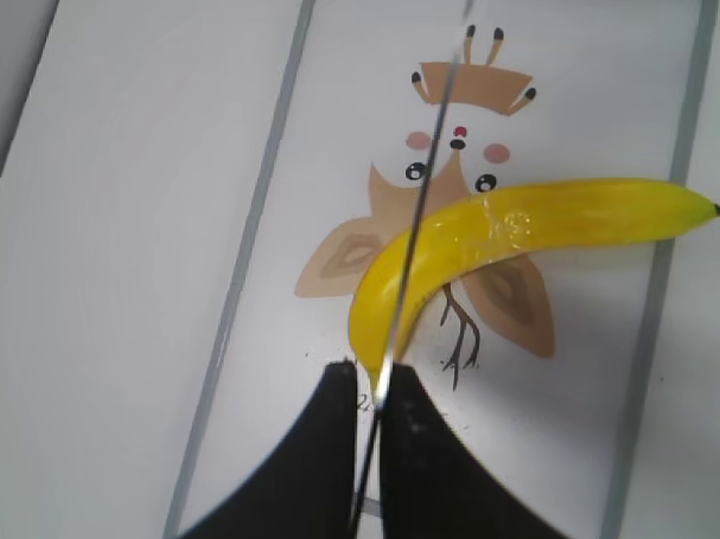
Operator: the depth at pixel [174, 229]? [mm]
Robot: 347 millimeters
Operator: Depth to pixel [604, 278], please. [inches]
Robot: 11.4 inches
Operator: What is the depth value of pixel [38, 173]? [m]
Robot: 0.371 meters
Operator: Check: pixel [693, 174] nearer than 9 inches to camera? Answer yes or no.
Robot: no
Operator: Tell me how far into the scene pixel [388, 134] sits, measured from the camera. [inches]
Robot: 12.6 inches
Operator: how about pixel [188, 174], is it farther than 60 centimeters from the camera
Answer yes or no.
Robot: no
